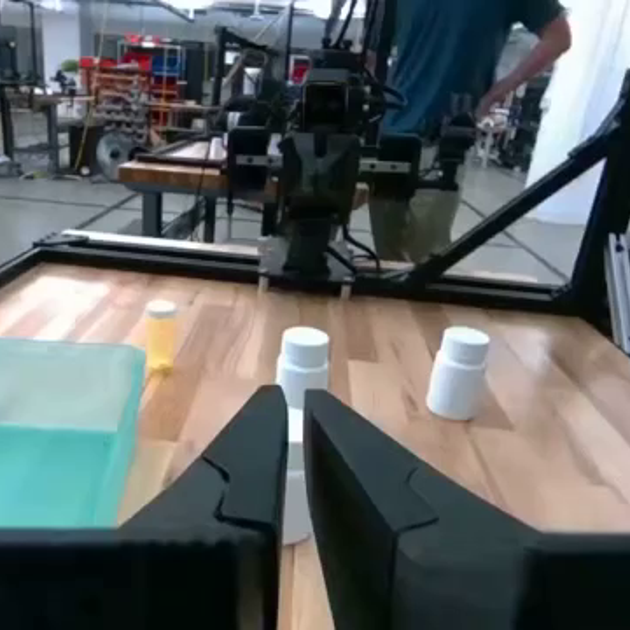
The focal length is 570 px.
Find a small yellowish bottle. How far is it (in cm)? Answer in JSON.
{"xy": [160, 308], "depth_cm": 53.6}
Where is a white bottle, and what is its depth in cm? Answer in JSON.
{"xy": [455, 394], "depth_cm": 47.0}
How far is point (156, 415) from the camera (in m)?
0.453
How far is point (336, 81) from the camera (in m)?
0.545
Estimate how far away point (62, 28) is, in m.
4.913
